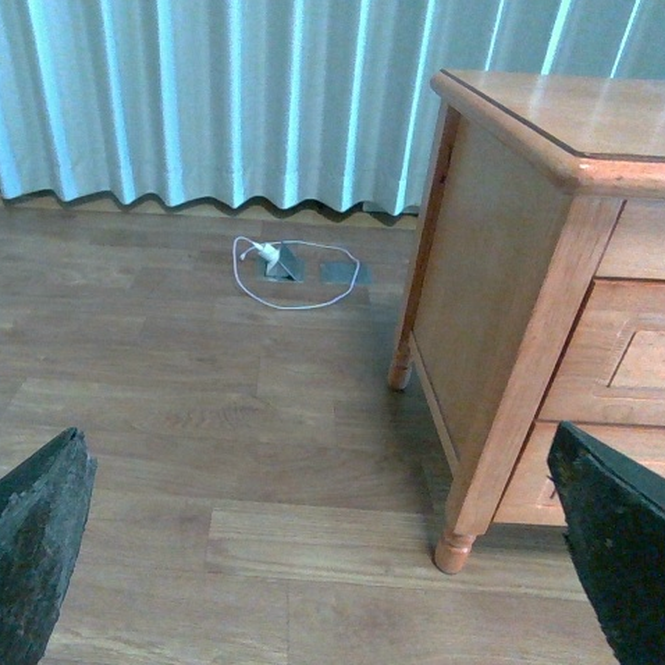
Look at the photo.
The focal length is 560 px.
gripper pushed 0.51 m where it points... still short of the drawer at (657, 244)?

No

Sideways, where's the drawer at (657, 244) compared to the fingertips?

Right by 0.290 m

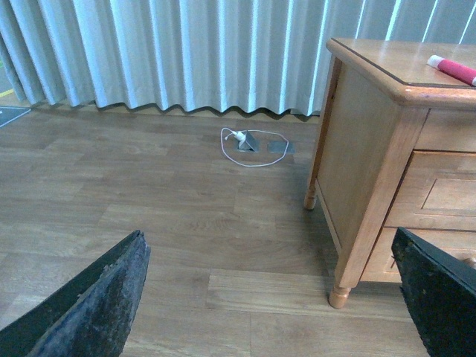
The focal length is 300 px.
gripper pushed 0.48 m where it points... still short of the drawer at (448, 130)?

No

Sideways, where's the drawer at (448, 130) compared to the fingertips?

Right by 0.286 m

